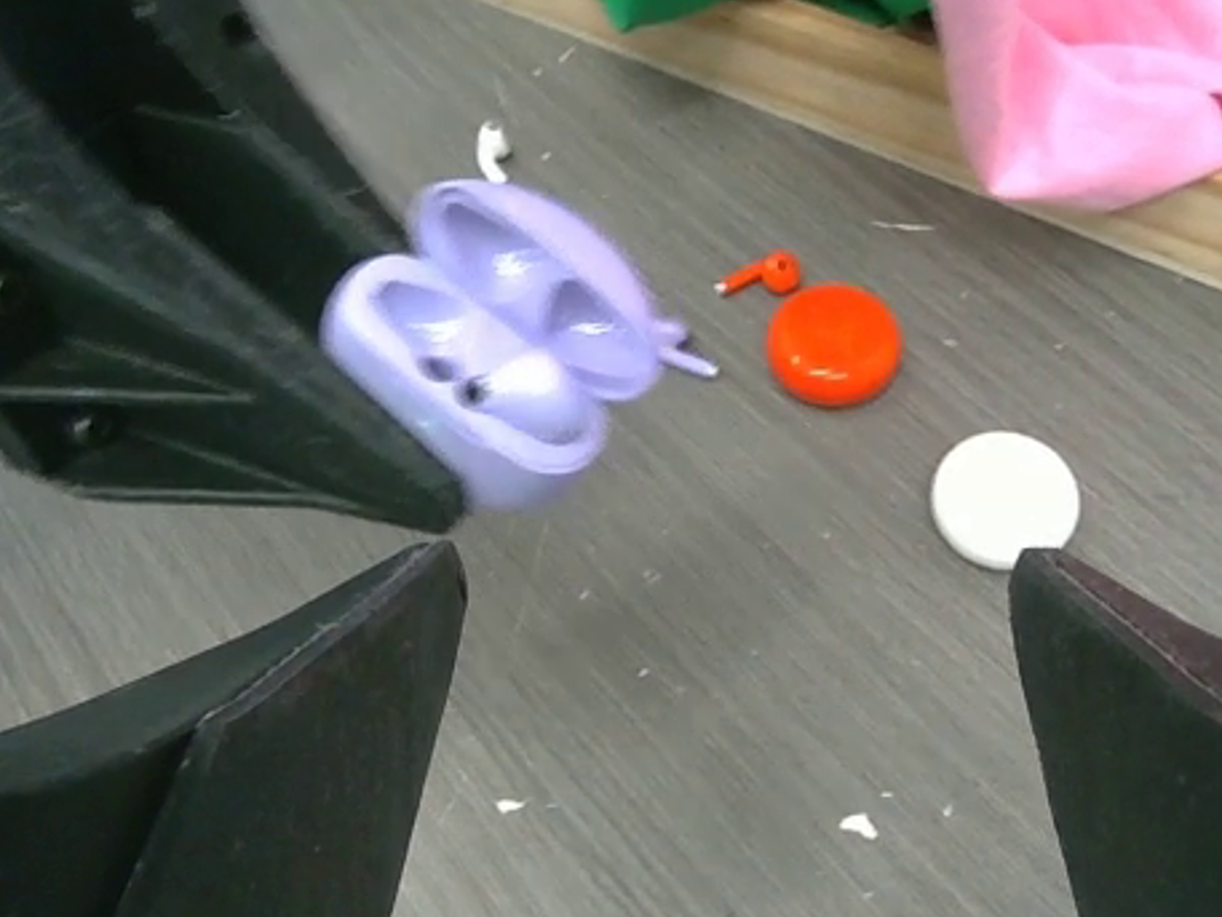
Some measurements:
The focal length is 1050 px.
1. Jaw opening for the lilac charging case in cm? Roughly is fine.
Around 4cm.
